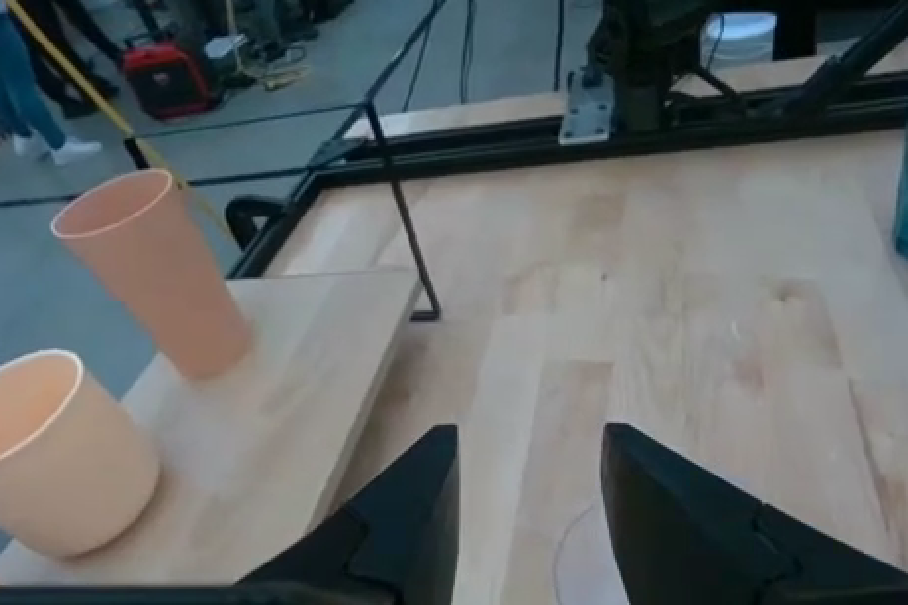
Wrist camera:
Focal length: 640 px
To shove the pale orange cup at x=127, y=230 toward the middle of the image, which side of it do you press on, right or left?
left
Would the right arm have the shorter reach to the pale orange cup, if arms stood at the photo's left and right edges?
no
